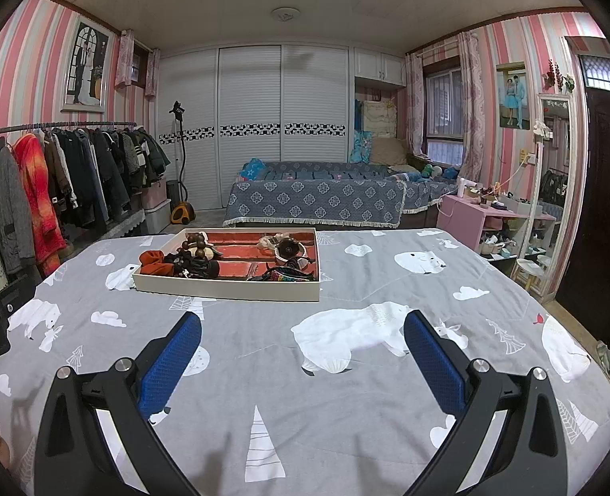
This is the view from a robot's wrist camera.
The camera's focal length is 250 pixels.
From the viewpoint of this photo, the pink side table at (480, 220) is 1.41 meters away.
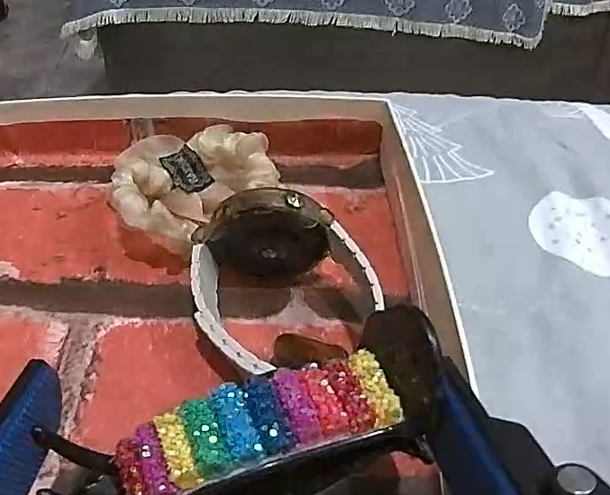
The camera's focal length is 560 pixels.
From the viewpoint of this photo, the cream scrunchie at (190, 173) is 0.23 meters away.
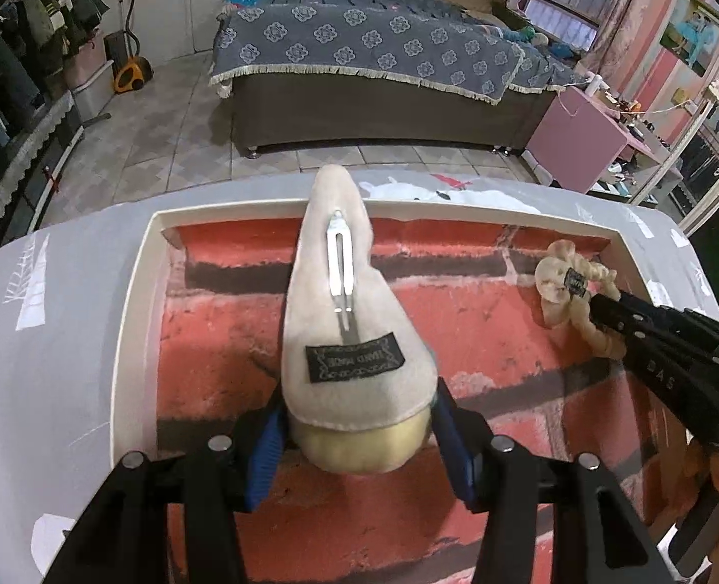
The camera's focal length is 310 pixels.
From the viewpoint of this photo, the low dark-brown bed at (383, 118) is 1.27 meters away.
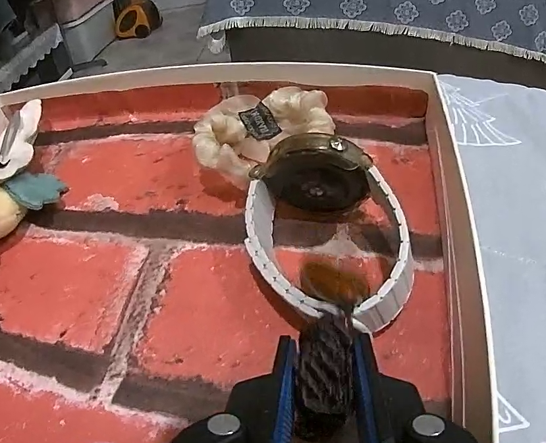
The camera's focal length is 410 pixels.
From the viewpoint of this photo, the dark braided tassel at (323, 390) is 0.10 meters away.
